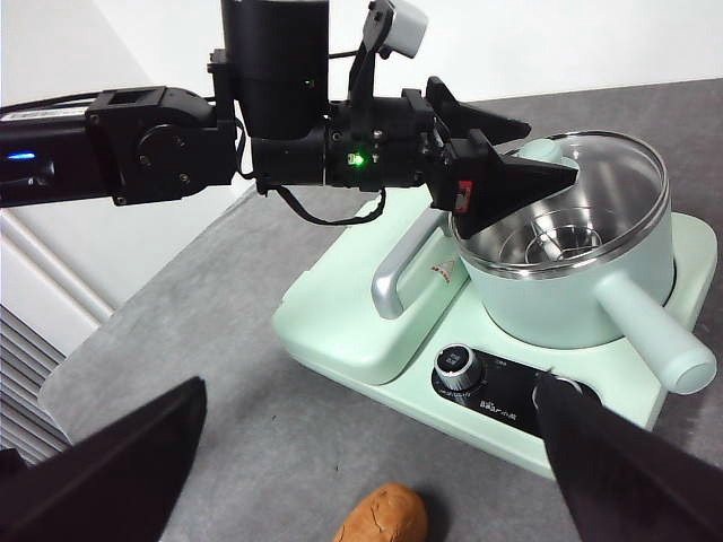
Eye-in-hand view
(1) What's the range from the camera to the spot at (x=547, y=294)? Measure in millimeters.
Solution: 353 millimeters
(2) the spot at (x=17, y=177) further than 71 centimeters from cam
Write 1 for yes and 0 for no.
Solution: 0
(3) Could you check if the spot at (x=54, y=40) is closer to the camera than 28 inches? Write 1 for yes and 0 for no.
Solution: 0
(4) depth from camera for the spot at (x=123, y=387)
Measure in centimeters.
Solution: 71.7 centimeters
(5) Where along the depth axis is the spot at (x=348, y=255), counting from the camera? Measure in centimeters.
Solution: 55.4 centimeters
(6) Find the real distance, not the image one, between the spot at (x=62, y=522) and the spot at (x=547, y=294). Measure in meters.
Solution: 0.326 meters
